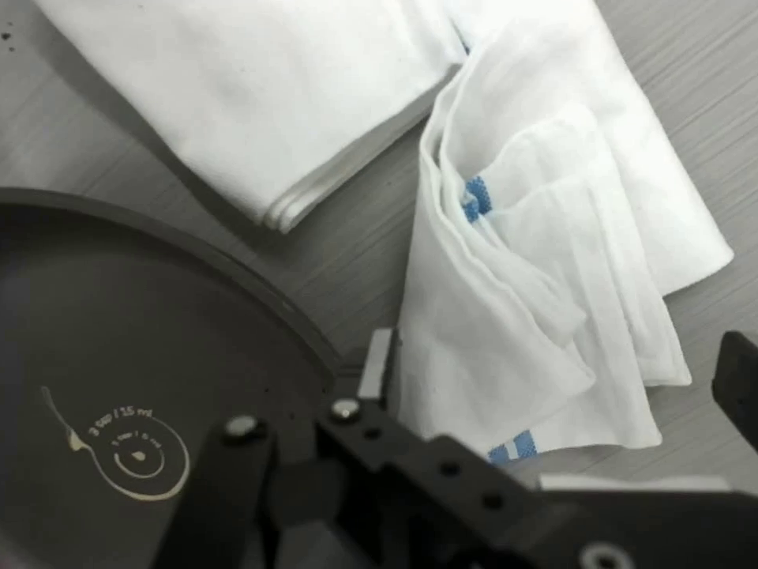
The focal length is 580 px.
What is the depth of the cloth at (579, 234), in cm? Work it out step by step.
Real size ≈ 14.3 cm
Edges: (416, 216), (731, 252)
Apparent size = √((731 − 416)² + (252 − 216)²) = 317 px
Depth = focal length × real size / apparent size = 580 × 14.3 / 317 = 26.2 cm
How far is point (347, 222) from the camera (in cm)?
28.1
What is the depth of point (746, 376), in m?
0.147
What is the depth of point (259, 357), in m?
0.304
